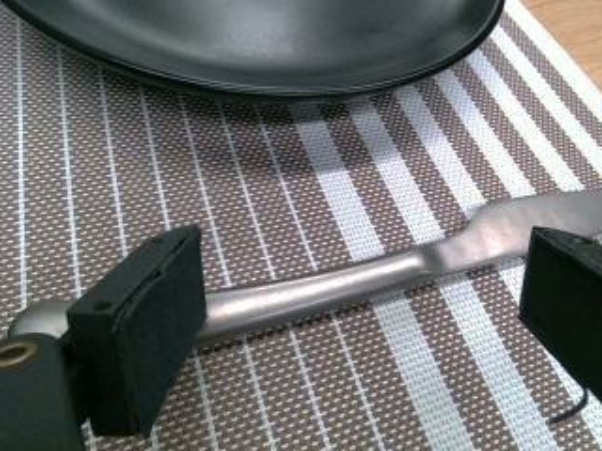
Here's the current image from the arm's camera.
<question>What distance is the knife near 399,269 from the camera at? (Unit: inches) Leave out the unit.</question>
<answer>4.8</answer>
<question>Tell me which of pixel 190,359 and pixel 567,239 is more distant from the lens.</question>
<answer>pixel 190,359</answer>
<question>Say how far pixel 567,239 is from the knife near 399,269. (Unit: inches) Leave out the unit.</question>
<answer>2.0</answer>
<question>Guess how far pixel 47,147 is from the lens. (Unit: inches) Leave out the unit.</question>
<answer>5.3</answer>
<question>Q: distance between pixel 47,147 and pixel 121,57? (Unit: inches) Leave out the unit.</question>
<answer>1.5</answer>
<question>Straight-line distance, pixel 190,359 to pixel 179,83? (Unit: inches) Leave out the unit.</question>
<answer>3.0</answer>
<question>Find the distance between pixel 394,356 and pixel 328,254. (Unit: inches) Leave out the unit.</question>
<answer>1.4</answer>
